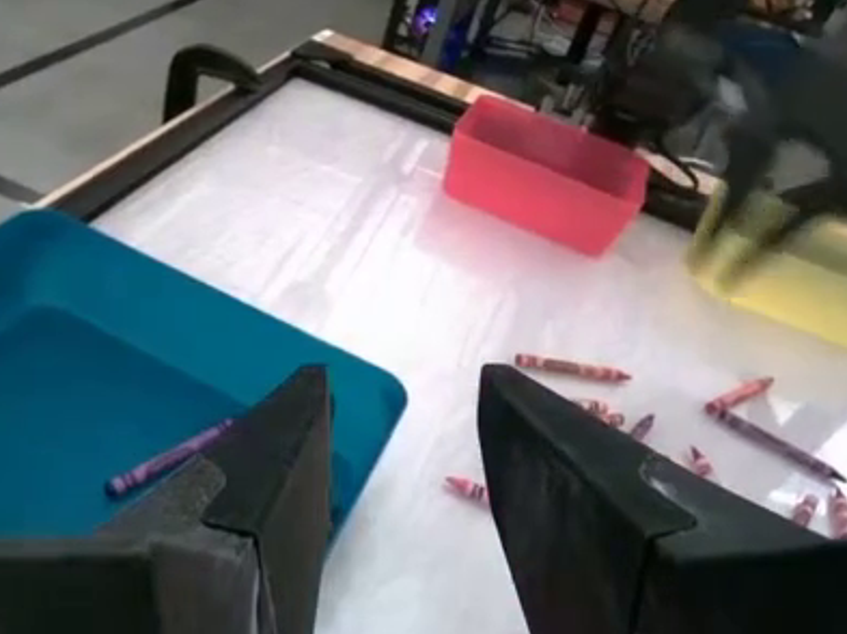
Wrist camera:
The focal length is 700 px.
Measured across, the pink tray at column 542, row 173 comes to 7.6 in.
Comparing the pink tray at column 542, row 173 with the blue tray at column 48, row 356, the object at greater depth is the pink tray.
